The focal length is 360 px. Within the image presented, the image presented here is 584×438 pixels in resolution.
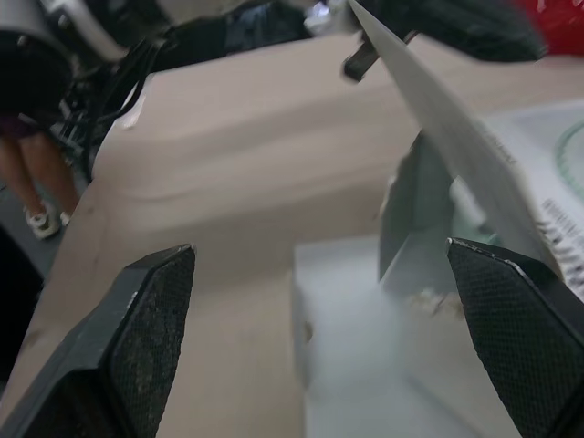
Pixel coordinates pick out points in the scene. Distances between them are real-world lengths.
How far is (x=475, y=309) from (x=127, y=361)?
0.254ft

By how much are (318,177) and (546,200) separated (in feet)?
0.657

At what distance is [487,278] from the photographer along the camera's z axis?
0.264 ft

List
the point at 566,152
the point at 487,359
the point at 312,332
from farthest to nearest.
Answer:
1. the point at 312,332
2. the point at 566,152
3. the point at 487,359

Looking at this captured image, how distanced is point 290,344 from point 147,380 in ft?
0.493

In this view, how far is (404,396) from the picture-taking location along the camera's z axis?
7.03 inches

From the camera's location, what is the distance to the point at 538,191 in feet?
0.484

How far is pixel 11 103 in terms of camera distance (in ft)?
0.771

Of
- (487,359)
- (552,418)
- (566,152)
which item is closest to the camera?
(552,418)

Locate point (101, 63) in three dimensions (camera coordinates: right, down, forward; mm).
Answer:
(-137, -112, 249)

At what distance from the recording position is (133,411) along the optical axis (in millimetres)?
61

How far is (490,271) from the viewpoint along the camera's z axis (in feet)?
0.261

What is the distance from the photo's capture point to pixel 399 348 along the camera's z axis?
197mm

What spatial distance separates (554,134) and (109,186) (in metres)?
0.371

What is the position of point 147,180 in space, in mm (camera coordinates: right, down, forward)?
(-151, -42, 364)

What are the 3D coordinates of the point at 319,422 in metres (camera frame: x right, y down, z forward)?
(0.013, 0.100, 0.175)

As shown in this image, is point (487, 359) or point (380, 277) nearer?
point (487, 359)

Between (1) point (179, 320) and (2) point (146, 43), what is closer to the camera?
(1) point (179, 320)

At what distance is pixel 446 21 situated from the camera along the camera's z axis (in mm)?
182

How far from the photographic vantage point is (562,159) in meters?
0.160

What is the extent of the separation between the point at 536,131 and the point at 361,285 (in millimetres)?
128

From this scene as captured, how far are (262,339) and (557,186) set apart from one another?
16.8cm

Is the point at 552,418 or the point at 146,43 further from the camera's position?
the point at 146,43
